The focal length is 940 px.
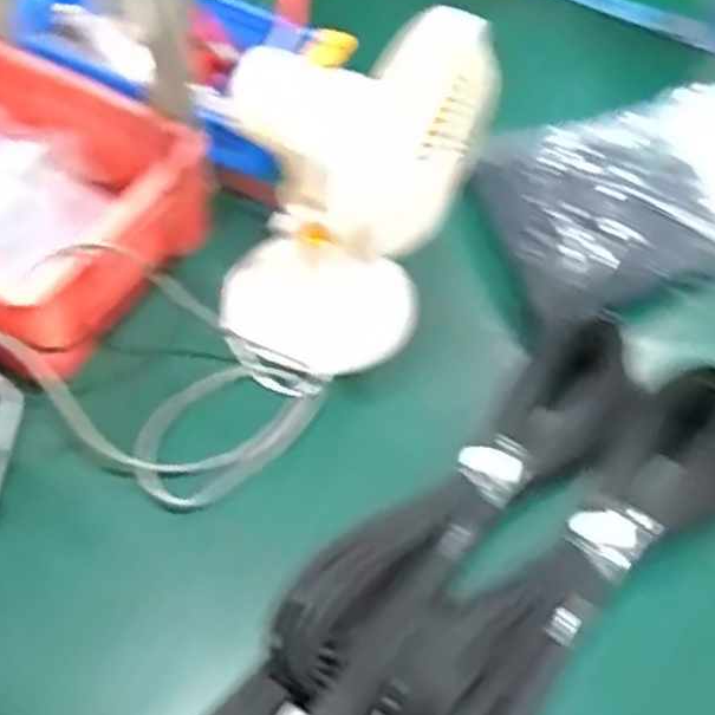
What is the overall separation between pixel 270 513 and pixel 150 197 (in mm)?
304

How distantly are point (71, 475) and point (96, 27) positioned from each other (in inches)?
23.53

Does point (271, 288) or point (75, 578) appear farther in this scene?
point (271, 288)

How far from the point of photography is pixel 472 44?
2.314ft

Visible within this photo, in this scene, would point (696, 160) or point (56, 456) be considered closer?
point (56, 456)

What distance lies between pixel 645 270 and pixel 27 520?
0.63 metres

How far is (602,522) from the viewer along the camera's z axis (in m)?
0.76

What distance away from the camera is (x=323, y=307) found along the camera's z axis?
35.83 inches

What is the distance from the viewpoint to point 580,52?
136.0cm

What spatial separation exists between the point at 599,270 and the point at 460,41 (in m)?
0.31

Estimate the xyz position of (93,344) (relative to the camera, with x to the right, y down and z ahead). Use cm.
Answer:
(-25.2, -1.2, 88.7)

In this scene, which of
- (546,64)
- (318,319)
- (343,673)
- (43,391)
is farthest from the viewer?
(546,64)

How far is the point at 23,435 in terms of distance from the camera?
2.724 ft

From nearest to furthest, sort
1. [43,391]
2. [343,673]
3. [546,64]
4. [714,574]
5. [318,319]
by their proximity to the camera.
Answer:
[343,673] → [43,391] → [318,319] → [714,574] → [546,64]

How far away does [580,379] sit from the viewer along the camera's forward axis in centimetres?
82.9

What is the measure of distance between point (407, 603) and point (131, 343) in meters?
0.37

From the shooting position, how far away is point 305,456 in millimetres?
826

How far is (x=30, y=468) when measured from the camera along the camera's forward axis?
0.83 m

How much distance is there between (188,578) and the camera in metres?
0.80

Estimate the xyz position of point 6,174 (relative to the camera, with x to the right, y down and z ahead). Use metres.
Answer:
(-0.367, -0.192, 0.967)

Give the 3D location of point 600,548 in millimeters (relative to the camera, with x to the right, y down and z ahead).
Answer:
(191, 150, 744)

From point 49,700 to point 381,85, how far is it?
22.88 inches

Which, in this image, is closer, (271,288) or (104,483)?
(104,483)
